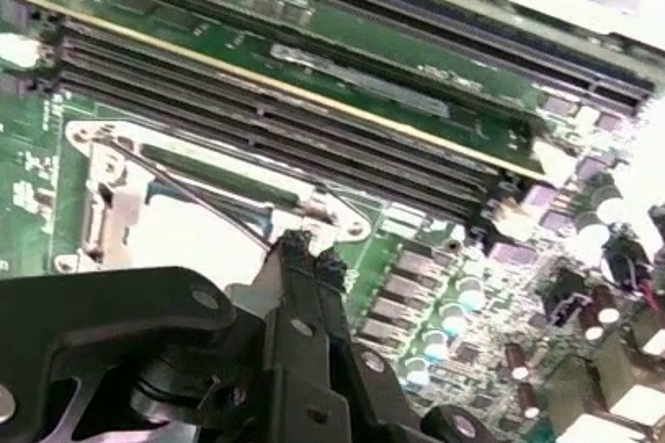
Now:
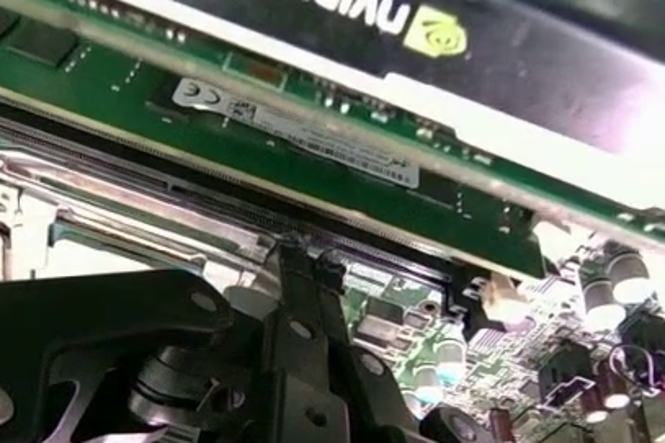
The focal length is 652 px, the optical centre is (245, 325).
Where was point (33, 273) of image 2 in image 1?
[125, 232]
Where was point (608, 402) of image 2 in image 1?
[602, 317]
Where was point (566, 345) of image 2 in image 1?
[564, 275]
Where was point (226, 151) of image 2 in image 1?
[312, 86]
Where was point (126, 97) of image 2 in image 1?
[238, 51]
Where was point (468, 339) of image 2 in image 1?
[487, 253]
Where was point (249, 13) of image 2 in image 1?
out of view
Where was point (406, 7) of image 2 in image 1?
out of view
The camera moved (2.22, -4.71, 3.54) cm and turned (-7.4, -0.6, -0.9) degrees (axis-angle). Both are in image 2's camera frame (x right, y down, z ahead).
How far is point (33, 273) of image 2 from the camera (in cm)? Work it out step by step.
Match in image 1: (125, 232)
Lens distortion: small
Without the rotation = (125, 232) rotated by (7.4, 0.6, 0.9) degrees = (131, 142)
Shift in y = 142 - 273 = -131 px
Pixels from centre = 142 - 325 = -183 px
Depth = (focal length * move down - pixels from centre * move ahead) / shift = (652 * (-4.71) - (-183) * 3.54) / (-131) = (-3070.92 - (-647.82)) / (-131) = -2423.1 / (-131) = 18.5 cm
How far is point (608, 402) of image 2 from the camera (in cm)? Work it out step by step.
Match in image 1: (602, 317)
Lens distortion: small
Without the rotation = (602, 317) rotated by (7.4, 0.6, 0.9) degrees = (615, 238)
Shift in y = 238 - 402 = -164 px
Pixels from centre = 238 - 325 = -87 px
Depth = (focal length * move down - pixels from centre * move ahead) / shift = (652 * (-4.71) - (-87) * 3.54) / (-164) = (-3070.92 - (-307.98)) / (-164) = -2762.94 / (-164) = 16.8 cm
